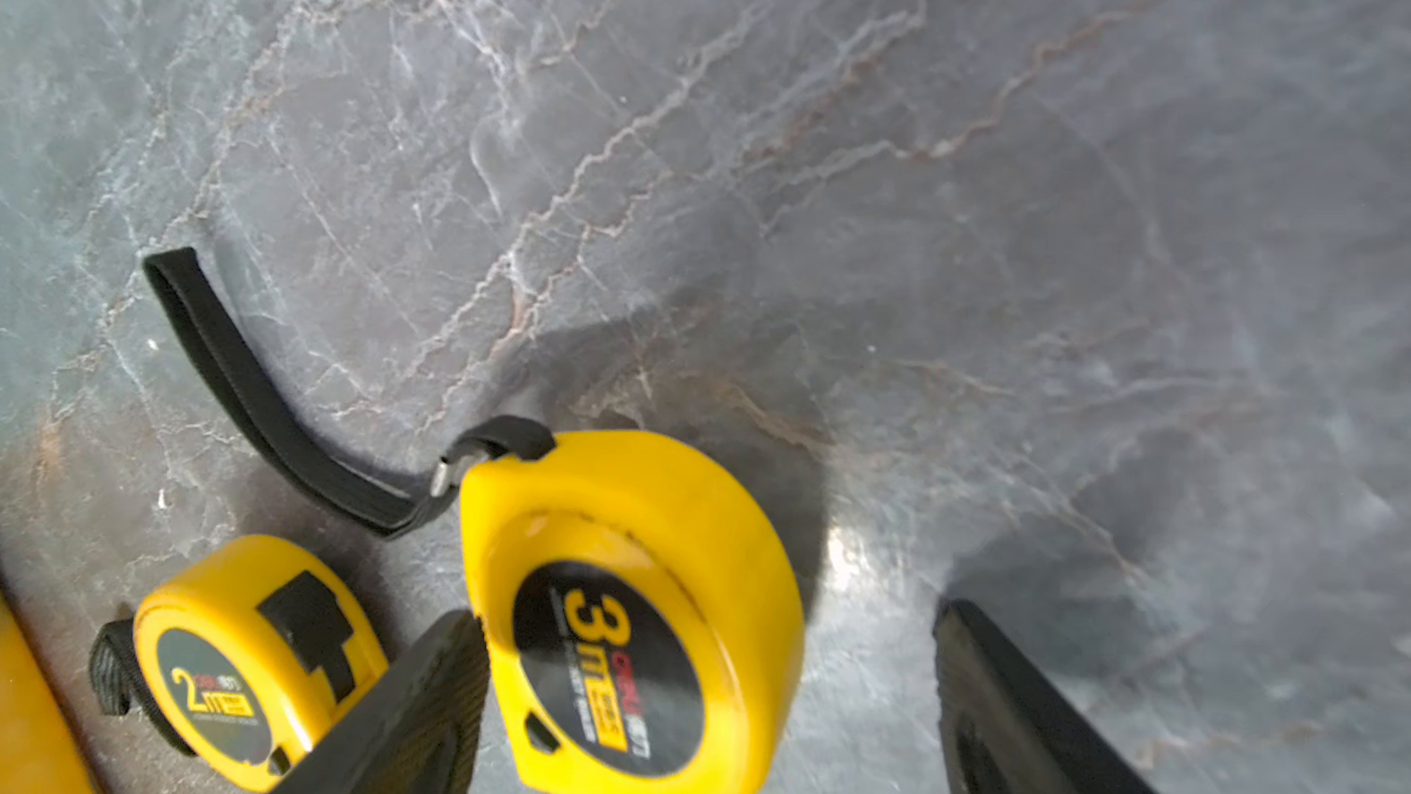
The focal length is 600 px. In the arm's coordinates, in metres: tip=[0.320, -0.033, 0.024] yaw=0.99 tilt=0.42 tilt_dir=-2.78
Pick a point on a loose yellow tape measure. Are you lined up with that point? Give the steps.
Loose yellow tape measure: pixel (630, 633)
Where the gripper would land: (708, 657)
Gap right in the picture ≈ -0.009 m
Gap up in the picture ≈ 0.008 m
Picture right, in the arm's axes = (cos(yaw), sin(yaw)) = (cos(0.99), sin(0.99)) = (0.549, 0.836)
Picture up, in the arm's axes = (-sin(yaw), cos(yaw)) = (-0.836, 0.549)
Move = gap right × picture right + gap up × picture up = -0.009 × (0.549, 0.836) + 0.008 × (-0.836, 0.549) = (-0.012, -0.003) m
New position = tip + move = (0.320, -0.033) + (-0.012, -0.003) = (0.308, -0.036) m
Length of the move = √((-0.012)² + (-0.003)²) = 0.012 m
Lined up (within 0.02 m)? 0.012 < 0.02, so yes
